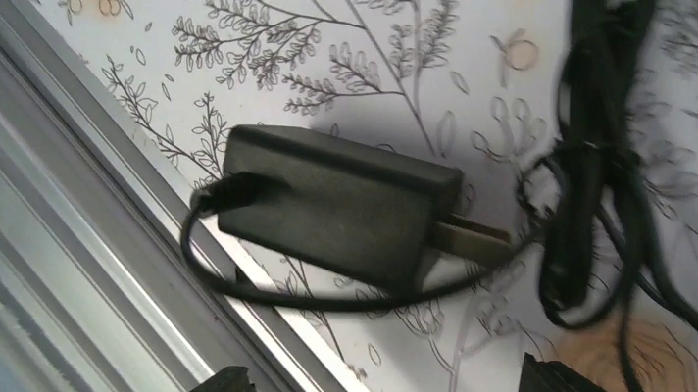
Input: Does the black plug adapter at x=337, y=206 appear on the left or right relative to the tool tip?
Output: left
Input: Gripper-frame vertical error to the black plug adapter at x=337, y=206? Use centimetres.
Output: 4.0 up
Input: In the approach direction, what's the distance between the fingertips and the black plug adapter at x=337, y=206? Use centimetres. Digits only.
Output: 1.1
